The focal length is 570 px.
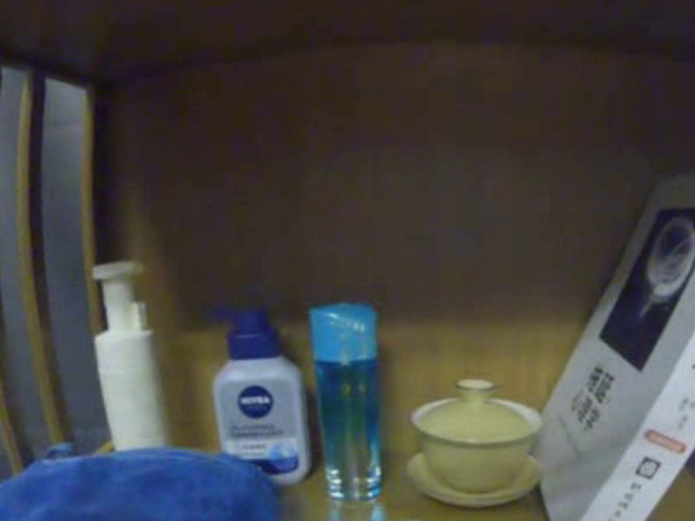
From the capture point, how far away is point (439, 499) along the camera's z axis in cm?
32.9

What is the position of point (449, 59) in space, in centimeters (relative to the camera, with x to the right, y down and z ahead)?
(7.0, -18.1, 40.6)

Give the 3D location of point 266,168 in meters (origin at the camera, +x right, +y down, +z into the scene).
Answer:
(-0.063, -0.084, 0.433)

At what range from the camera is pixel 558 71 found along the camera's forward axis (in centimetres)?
39.2

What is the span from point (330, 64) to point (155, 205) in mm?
186

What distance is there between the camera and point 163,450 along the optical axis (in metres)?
0.305

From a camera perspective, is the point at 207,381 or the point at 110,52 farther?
the point at 207,381

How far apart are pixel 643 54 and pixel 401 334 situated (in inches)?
12.73

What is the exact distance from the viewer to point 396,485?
35.7 centimetres

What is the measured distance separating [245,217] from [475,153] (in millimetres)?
180

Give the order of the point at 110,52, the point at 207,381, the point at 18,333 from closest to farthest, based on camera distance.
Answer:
the point at 18,333 < the point at 110,52 < the point at 207,381

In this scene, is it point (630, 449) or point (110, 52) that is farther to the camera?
point (110, 52)

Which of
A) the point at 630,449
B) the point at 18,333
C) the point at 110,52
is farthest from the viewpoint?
the point at 110,52

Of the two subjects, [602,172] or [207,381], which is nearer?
[602,172]

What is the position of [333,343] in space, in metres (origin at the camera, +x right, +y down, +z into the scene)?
(-0.008, 0.056, 0.333)

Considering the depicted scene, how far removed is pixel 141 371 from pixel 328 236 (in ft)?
0.575

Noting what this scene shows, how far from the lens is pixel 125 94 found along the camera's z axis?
1.477 ft

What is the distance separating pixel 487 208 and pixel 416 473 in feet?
0.726

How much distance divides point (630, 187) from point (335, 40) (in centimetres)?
25.2

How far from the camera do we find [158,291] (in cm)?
45.3

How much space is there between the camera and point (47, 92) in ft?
1.259

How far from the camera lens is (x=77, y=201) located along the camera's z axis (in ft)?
1.378

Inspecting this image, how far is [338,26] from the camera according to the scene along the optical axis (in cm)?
38.0
